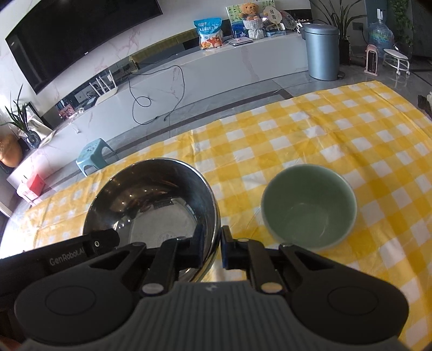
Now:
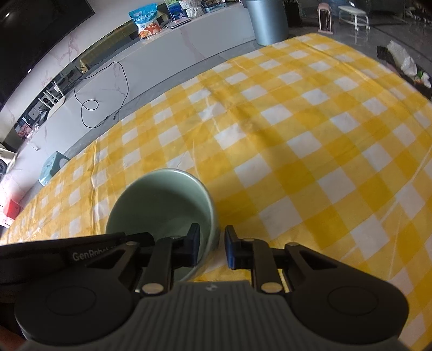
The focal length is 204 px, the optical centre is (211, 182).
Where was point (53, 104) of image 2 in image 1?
[103, 92]
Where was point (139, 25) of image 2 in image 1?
[203, 35]
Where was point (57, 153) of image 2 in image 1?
[101, 140]
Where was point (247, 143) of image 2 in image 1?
[346, 161]
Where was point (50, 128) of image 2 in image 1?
[97, 115]
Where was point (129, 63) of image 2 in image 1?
[189, 70]
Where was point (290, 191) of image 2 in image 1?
[376, 197]
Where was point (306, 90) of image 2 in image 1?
[379, 130]
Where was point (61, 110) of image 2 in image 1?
[111, 100]
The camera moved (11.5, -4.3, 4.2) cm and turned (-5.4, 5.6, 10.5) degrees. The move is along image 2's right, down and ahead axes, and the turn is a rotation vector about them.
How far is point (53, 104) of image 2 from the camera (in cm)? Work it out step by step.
Same point in image 1: (103, 92)
Lens distortion: too large to triangulate
Depth by eye ≈ 108.7 cm
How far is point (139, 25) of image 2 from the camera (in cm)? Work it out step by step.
Same point in image 1: (203, 35)
Lens distortion: too large to triangulate
Depth by eye ≈ 99.8 cm
